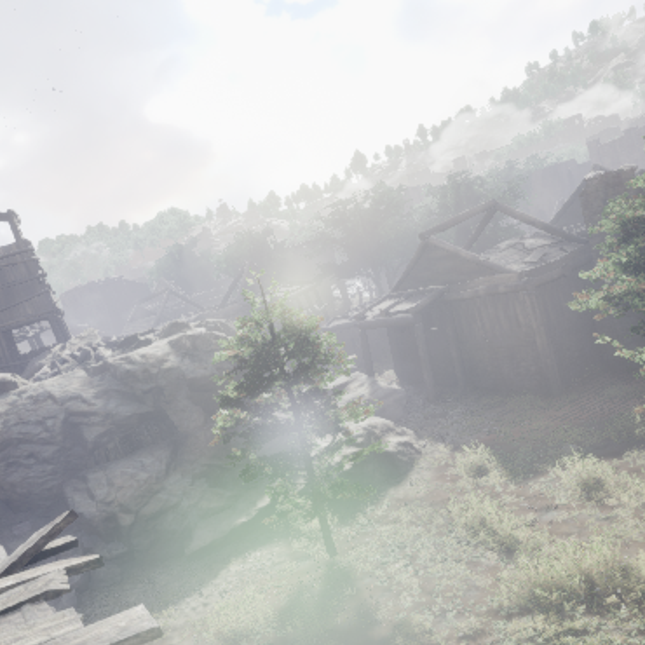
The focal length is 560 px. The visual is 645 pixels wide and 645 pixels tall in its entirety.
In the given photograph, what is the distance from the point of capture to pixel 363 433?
66.7 feet

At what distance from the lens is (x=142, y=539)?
17.6m

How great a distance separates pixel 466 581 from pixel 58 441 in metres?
14.6

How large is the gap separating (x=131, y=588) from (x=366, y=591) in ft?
24.9

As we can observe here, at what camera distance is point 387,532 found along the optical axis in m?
16.2

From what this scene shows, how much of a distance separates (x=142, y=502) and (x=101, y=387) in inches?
200

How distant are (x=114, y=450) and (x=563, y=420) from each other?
1674 cm

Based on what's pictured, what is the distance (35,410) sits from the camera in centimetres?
2003

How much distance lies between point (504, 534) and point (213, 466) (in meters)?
10.3

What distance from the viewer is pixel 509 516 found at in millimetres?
14964

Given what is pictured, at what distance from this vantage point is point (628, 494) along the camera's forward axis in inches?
599

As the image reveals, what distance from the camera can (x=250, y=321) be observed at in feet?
49.3

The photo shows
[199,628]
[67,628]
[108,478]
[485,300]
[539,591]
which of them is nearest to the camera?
[67,628]

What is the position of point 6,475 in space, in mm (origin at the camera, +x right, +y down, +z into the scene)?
(-11280, 5472, 19047)

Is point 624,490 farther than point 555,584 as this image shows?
Yes

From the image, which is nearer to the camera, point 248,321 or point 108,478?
point 248,321

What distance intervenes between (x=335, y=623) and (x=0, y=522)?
1354 cm

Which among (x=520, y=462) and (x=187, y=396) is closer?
(x=520, y=462)

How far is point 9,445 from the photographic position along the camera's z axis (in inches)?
764

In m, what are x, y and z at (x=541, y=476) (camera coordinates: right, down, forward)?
(6.77, 4.88, 17.47)

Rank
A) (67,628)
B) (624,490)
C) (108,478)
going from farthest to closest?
(108,478) > (624,490) > (67,628)

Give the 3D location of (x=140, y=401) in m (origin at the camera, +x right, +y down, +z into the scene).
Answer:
(-6.92, 3.06, 20.62)

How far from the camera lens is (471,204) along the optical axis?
1875 inches
